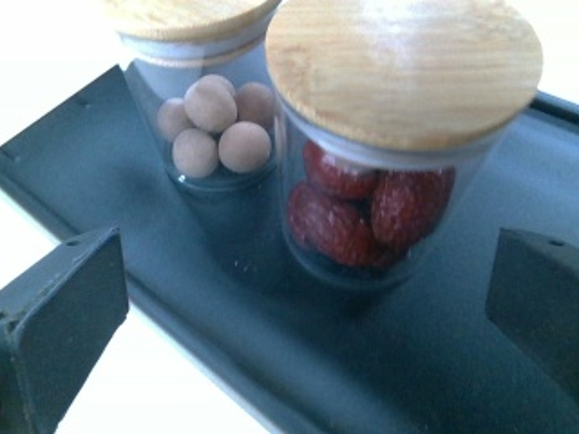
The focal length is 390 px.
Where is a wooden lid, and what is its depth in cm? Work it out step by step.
Position in the image: (408, 75)
Endpoints: (270, 75), (540, 75)
Apparent span = 540 - 270 = 270 px
Physical span ≈ 6.2 cm
Depth = focal length · physical span / apparent span = 390 · 6.2 / 270 = 9.0 cm
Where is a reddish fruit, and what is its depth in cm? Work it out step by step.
Position in the image: (411, 196)
Endpoints: (371, 209), (444, 209)
Apparent span = 444 - 371 = 73 px
Physical span ≈ 2.4 cm
Depth = focal length · physical span / apparent span = 390 · 2.4 / 73 = 12.8 cm
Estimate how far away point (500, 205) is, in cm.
17.2
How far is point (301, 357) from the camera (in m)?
0.142
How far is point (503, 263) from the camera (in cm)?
8.8
